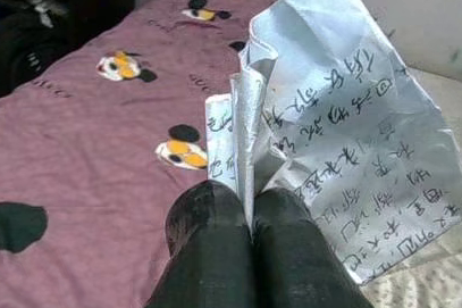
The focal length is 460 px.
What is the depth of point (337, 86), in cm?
11.0
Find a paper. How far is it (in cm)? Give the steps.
Position in the image: (347, 132)
Endpoints: (250, 30), (408, 256)
Span in the image = √((408 - 250)² + (256 - 30)²) = 276 px
Physical span ≈ 7.3 cm
Depth = focal length × physical span / span in the image = 460 × 7.3 / 276 = 12.2 cm
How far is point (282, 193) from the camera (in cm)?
9.7
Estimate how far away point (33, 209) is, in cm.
60.8
